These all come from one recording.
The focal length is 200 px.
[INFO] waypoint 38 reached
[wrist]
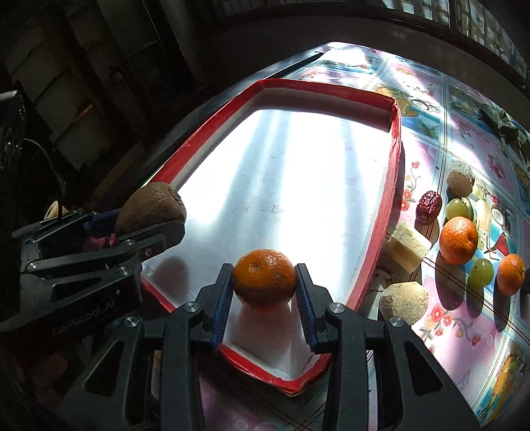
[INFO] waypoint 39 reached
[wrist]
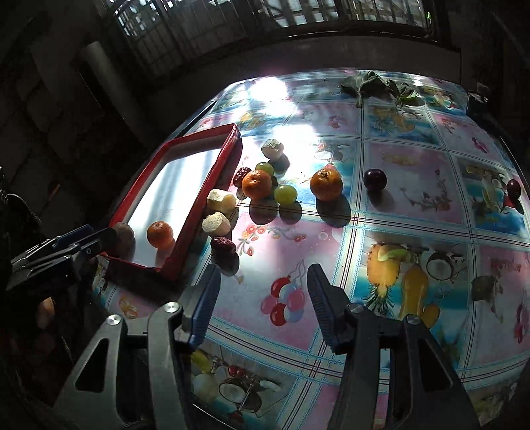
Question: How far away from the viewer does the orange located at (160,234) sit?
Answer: 232 mm

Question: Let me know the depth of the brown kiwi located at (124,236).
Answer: 263 mm

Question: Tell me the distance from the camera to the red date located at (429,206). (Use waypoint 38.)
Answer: 118 mm

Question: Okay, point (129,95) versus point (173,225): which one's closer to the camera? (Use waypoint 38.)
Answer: Point (173,225)

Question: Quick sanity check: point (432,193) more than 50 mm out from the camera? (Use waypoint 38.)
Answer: Yes

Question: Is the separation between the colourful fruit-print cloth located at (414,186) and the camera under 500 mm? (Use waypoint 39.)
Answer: Yes

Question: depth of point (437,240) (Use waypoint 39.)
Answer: 147 mm

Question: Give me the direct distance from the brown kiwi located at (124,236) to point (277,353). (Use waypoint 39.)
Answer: 270 mm

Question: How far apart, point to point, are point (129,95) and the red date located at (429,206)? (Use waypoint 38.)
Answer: 1749 mm

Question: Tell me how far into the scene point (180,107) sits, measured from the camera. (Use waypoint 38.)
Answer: 1102 mm

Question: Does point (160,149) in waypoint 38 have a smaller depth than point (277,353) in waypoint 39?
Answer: No

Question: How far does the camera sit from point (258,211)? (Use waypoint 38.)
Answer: 168 mm

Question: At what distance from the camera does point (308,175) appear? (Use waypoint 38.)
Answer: 176 mm

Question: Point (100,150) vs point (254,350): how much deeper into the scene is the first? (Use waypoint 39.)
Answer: 1105 mm

